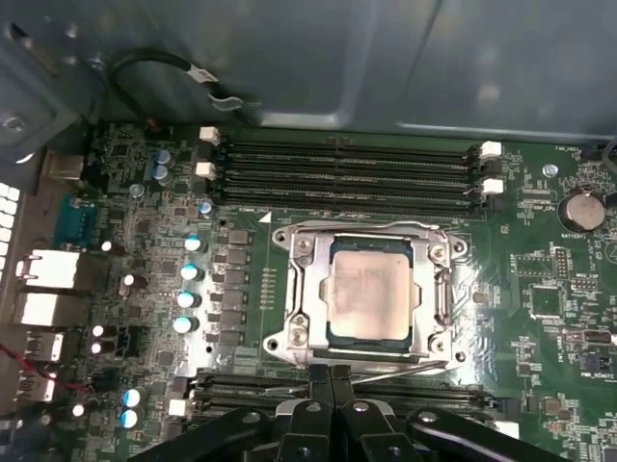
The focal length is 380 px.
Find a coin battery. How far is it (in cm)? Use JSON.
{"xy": [580, 208], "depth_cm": 20.0}
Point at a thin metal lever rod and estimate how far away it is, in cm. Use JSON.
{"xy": [392, 374], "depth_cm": 18.7}
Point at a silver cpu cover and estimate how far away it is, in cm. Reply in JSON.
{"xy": [301, 285], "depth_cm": 19.4}
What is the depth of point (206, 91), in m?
0.191
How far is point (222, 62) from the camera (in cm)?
17.1
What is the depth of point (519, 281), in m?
0.198
